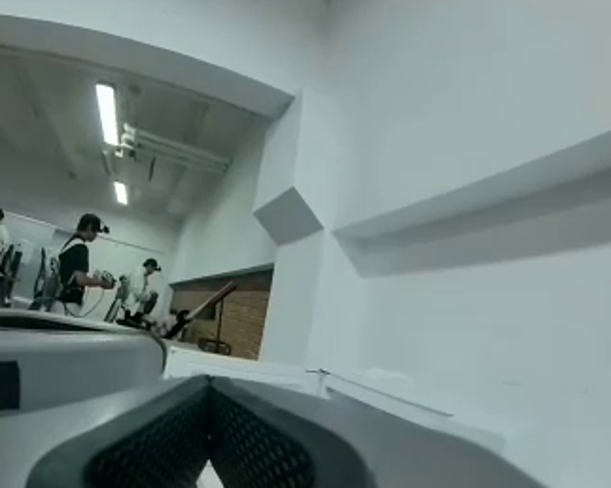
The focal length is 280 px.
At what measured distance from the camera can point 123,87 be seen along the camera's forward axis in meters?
2.406

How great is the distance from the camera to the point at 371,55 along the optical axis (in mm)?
1154

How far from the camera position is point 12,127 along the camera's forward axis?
3047mm

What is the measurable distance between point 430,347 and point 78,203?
588.6 centimetres

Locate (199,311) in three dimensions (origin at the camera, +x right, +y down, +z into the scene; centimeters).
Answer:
(-54.5, 36.3, 142.3)

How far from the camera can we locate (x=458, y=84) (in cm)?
75.5

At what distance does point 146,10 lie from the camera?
989 mm

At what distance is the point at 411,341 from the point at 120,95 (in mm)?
3418

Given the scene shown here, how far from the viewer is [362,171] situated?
1.073m

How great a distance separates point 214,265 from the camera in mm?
2807

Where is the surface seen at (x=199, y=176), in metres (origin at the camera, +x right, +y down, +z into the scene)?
(-1.666, -1.103, 4.331)

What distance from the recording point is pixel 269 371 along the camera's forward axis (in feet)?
2.011

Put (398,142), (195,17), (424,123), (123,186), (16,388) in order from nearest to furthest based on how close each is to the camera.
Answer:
1. (16,388)
2. (424,123)
3. (398,142)
4. (195,17)
5. (123,186)

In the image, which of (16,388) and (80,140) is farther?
(80,140)

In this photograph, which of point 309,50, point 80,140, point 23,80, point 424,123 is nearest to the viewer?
point 424,123

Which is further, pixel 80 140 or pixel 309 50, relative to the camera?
pixel 80 140

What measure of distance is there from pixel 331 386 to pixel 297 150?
885 mm

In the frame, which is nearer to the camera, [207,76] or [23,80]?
[207,76]

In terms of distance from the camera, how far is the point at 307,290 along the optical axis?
115.4 centimetres

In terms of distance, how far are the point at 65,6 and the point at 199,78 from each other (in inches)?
30.01

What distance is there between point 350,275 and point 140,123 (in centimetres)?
356.5

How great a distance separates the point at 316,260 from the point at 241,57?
100.7 centimetres

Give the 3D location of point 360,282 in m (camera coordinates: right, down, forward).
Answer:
(0.220, 0.152, 1.177)
